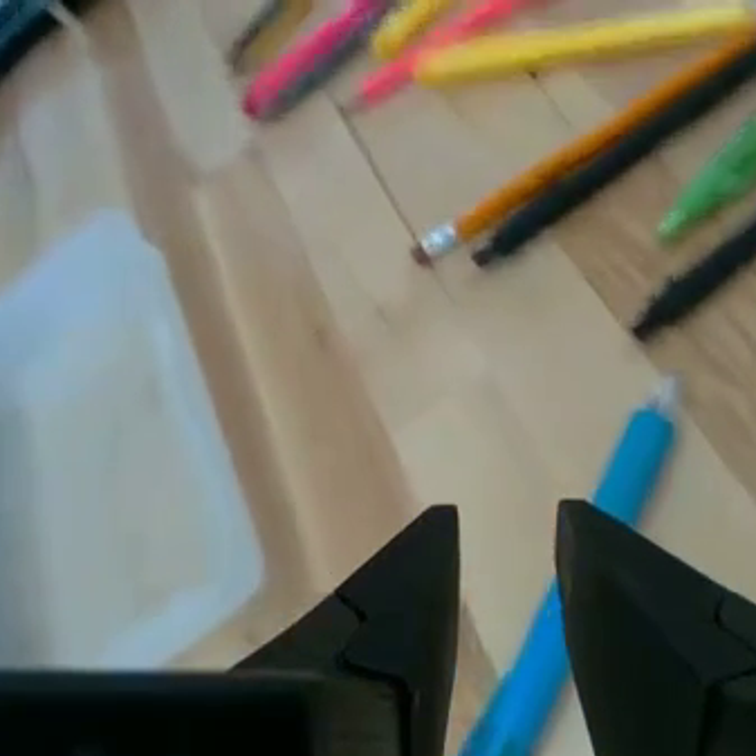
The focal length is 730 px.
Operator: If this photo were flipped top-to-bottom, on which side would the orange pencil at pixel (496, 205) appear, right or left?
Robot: right
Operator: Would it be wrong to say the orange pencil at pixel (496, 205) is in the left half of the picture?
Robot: yes
